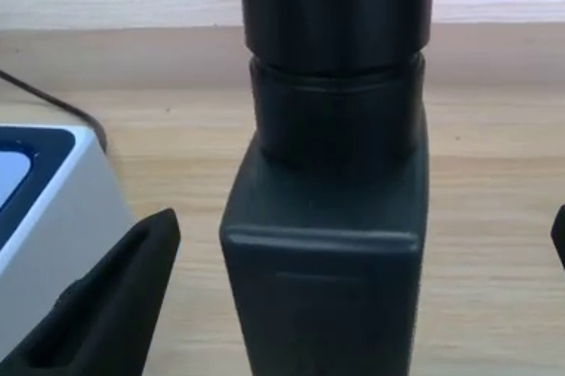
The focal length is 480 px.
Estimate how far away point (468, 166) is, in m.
0.28
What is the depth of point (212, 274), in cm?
22.2
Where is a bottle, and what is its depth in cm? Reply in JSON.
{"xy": [335, 273], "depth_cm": 7.6}
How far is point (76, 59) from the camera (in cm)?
41.0
